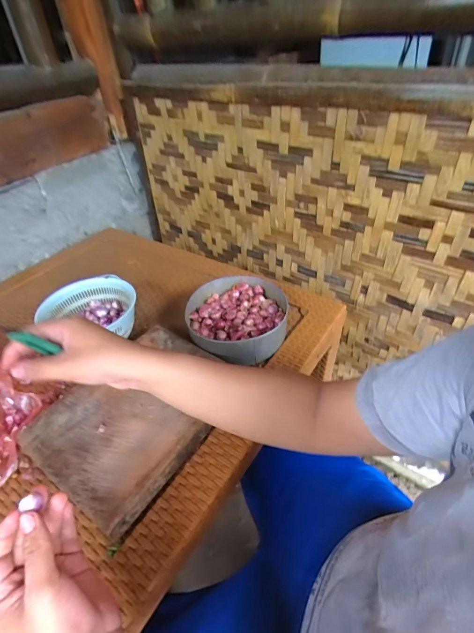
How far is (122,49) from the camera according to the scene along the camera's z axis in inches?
35.76

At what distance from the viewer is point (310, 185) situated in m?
0.757

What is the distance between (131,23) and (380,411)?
104.8cm

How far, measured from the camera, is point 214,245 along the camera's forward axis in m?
1.088

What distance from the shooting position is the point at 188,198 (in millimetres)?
1033

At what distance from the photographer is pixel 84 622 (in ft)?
0.913

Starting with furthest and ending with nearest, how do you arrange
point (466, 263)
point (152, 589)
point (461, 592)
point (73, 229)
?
point (73, 229)
point (466, 263)
point (152, 589)
point (461, 592)

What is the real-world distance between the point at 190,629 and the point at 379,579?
263mm

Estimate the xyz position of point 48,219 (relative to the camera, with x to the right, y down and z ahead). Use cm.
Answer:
(-55.4, -28.5, 98.6)

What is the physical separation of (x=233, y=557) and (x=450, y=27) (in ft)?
4.353

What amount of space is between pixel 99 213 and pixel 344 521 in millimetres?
1077

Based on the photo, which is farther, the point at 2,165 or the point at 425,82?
the point at 2,165

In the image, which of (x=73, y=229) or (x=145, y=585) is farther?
(x=73, y=229)

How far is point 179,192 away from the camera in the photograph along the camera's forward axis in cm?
104.2

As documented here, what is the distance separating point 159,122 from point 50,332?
82.0 centimetres

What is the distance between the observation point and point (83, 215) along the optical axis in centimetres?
106.7

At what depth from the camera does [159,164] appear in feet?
3.431

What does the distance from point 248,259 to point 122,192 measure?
1.607 feet

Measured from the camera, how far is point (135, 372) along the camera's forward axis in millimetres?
384

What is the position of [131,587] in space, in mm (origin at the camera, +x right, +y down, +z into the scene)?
(-118, 303, 377)

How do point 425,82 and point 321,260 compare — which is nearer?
point 425,82

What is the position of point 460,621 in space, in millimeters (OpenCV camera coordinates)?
(136, 185, 205)

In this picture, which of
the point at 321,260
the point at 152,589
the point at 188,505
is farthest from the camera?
the point at 321,260
